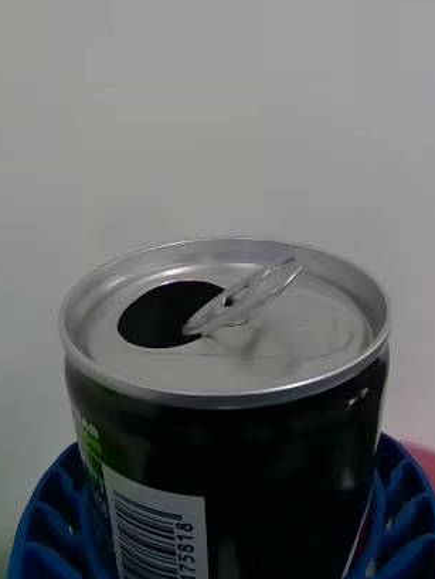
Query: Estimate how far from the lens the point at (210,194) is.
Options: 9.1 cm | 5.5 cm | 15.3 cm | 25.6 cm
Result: 25.6 cm
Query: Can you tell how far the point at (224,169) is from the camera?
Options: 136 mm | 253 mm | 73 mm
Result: 253 mm
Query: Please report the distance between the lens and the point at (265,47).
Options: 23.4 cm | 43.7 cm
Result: 23.4 cm
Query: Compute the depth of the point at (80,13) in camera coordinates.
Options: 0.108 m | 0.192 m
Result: 0.192 m
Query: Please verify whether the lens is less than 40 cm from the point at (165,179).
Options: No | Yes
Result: Yes
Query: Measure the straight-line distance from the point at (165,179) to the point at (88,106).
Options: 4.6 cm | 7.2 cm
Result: 4.6 cm
